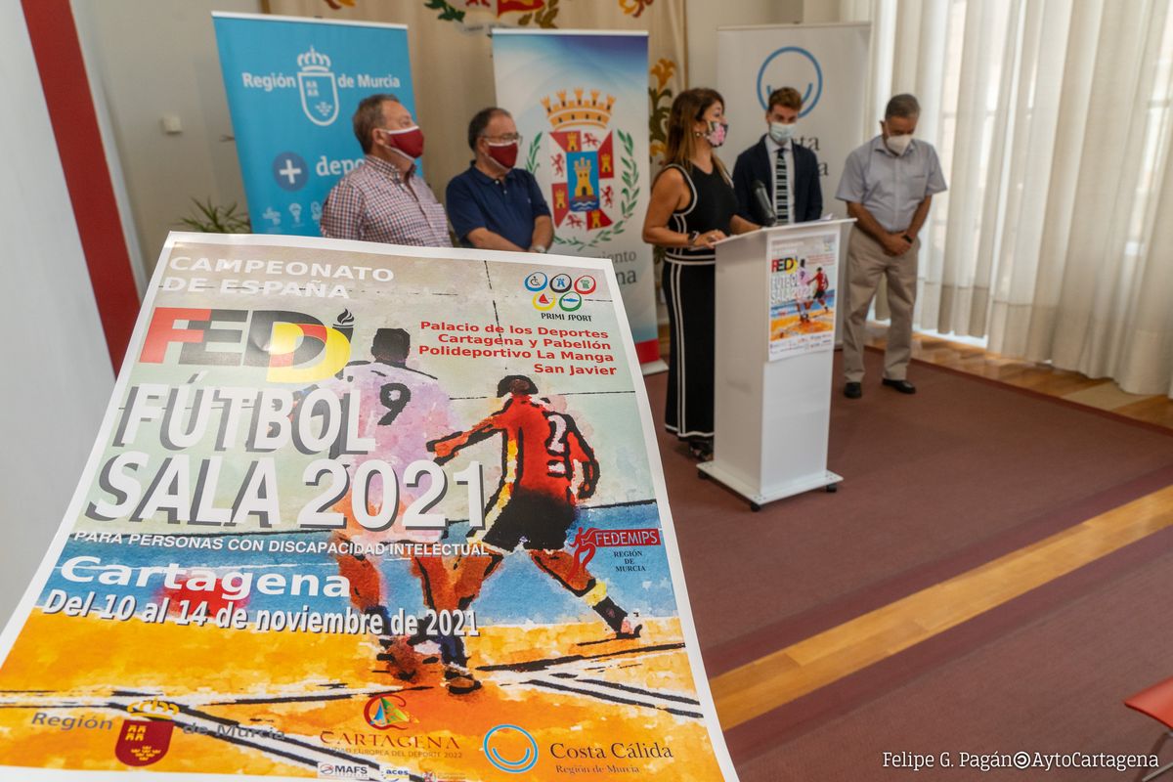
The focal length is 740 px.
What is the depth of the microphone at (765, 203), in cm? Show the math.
Opposite edges: (757, 180), (772, 226)
Real size parallel to the image plane ≈ 15.5 cm
Apparent size = √((772 - 757)² + (226 - 180)²) = 48 px
Depth = focal length · real size / apparent size = 740 · 15.5 / 48 = 239.0 cm
